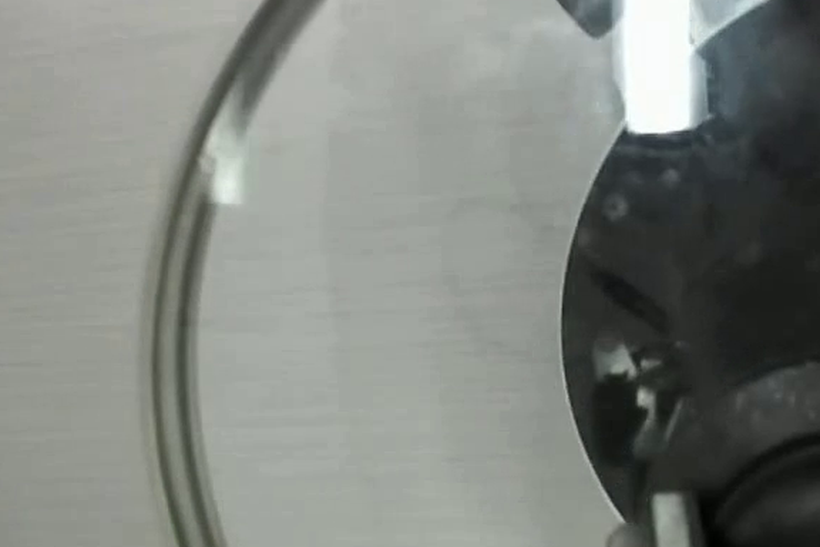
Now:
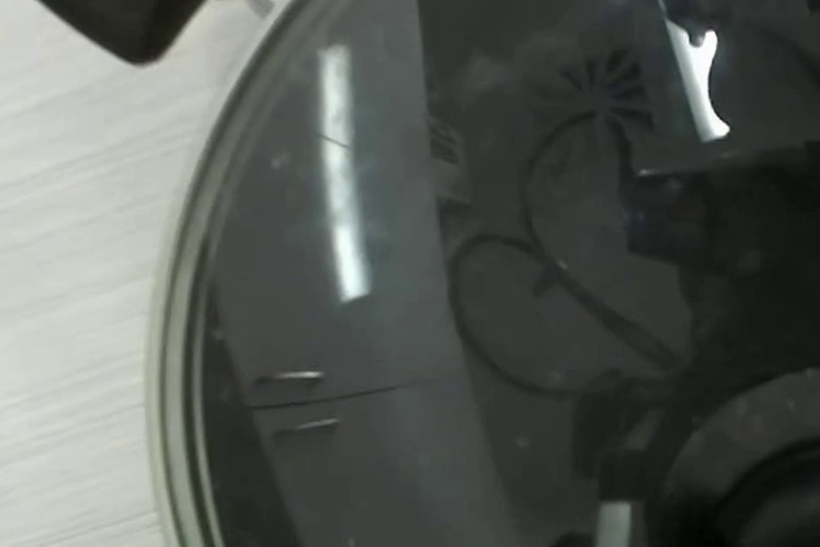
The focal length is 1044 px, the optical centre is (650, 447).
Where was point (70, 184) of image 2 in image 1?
[512, 47]
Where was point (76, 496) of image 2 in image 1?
[457, 253]
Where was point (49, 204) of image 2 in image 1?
[494, 57]
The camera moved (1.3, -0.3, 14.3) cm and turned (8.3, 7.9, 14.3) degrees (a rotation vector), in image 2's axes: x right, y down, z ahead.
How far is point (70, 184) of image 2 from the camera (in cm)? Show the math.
In image 1: (512, 47)
Lens distortion: small
Without the rotation = (512, 47) rotated by (-8.3, -7.9, -14.3) degrees = (295, 264)
Parallax in x = 295 - 70 = 225 px
Pixels from centre = 295 - 650 = -355 px
Depth = (focal length × move right - pixels from centre × move ahead) / parallax = (1044 × 1.3 - (-355) × 14.3) / 225 = (1357.2 - (-5076.5)) / 225 = 6433.7 / 225 = 28.6 cm
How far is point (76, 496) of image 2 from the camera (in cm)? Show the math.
In image 1: (457, 253)
Lens distortion: small
Without the rotation = (457, 253) rotated by (-8.3, -7.9, -14.3) degrees = (283, 474)
Parallax in x = 283 - 76 = 207 px
Pixels from centre = 283 - 650 = -367 px
Depth = (focal length × move right - pixels from centre × move ahead) / parallax = (1044 × 1.3 - (-367) × 14.3) / 207 = (1357.2 - (-5248.1)) / 207 = 6605.3 / 207 = 31.9 cm
